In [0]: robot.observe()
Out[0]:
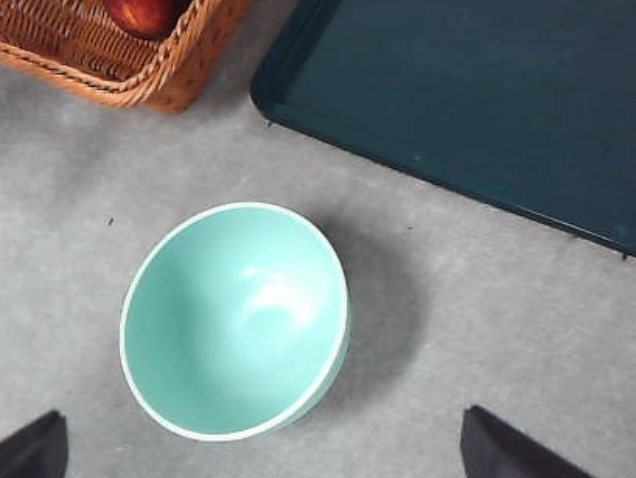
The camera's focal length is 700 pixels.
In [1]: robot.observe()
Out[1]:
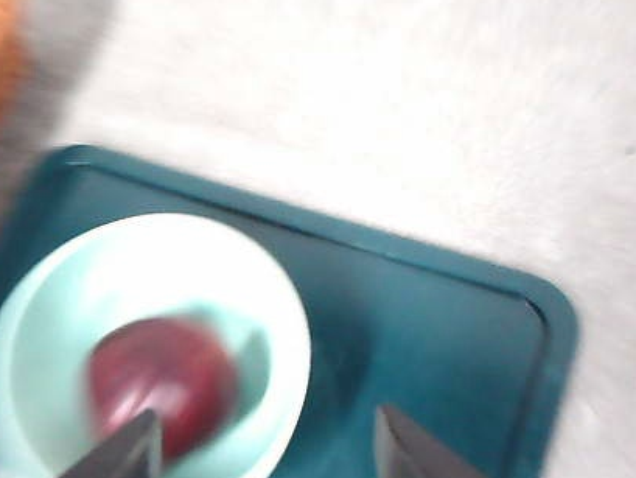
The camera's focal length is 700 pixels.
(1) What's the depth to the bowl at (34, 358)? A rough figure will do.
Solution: about 27 centimeters
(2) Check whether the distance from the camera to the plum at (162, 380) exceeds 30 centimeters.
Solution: no
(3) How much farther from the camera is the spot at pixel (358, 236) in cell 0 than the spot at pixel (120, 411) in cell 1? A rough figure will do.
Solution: 15 centimeters
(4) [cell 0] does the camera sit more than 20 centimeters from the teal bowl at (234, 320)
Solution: yes
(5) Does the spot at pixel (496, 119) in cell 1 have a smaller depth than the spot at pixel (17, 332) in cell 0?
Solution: yes
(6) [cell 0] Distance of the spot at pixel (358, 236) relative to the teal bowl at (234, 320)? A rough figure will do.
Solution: about 8 centimeters
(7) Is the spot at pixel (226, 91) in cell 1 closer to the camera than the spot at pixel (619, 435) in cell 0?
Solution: no
